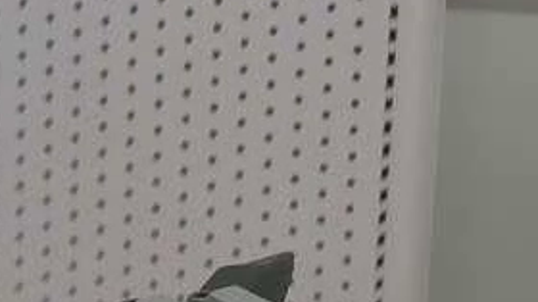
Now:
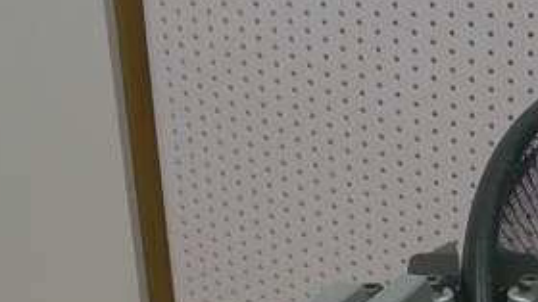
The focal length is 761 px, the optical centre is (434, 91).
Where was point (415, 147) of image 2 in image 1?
out of view
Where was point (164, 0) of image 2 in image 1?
out of view
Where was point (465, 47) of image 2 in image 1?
[68, 224]
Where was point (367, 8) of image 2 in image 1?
out of view
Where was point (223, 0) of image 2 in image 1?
out of view
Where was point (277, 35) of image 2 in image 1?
out of view
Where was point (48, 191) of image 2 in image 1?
out of view
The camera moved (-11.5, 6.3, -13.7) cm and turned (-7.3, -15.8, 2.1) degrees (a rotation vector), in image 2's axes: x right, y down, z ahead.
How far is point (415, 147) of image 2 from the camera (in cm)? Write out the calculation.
In image 1: out of view, so can't triangulate
Estimated depth ≈ 68.9 cm
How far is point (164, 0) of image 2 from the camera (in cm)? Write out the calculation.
In image 1: out of view, so can't triangulate
Estimated depth ≈ 74.1 cm
